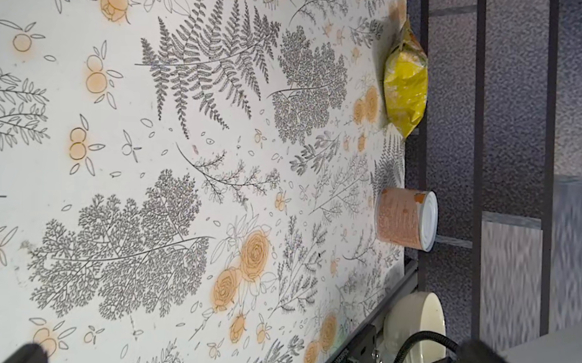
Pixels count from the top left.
Q: Depth ordering question: the point at column 348, row 165 in front of the point at column 317, row 117 relative to the camera? Answer in JSON.
A: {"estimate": false}
Q: the point at column 172, row 286 vs the point at column 23, row 93, which is further away
Answer in JSON.
A: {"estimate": "point at column 172, row 286"}
Q: For the point at column 43, row 327 and the point at column 466, row 128, which is farther from the camera? Answer in JSON.
A: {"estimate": "point at column 466, row 128"}
Q: Give me the depth of the point at column 213, row 287. I need it in mm. Answer in JSON.
A: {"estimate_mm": 325}
Q: If I drew a straight line from the point at column 23, row 93 to the point at column 466, row 128, how long would it be? I need it in mm. Answer in JSON.
A: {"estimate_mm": 659}
Q: Straight-line distance, the point at column 317, row 117 to the point at column 172, row 286? I need it in mm. Answer in JSON.
A: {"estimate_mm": 224}
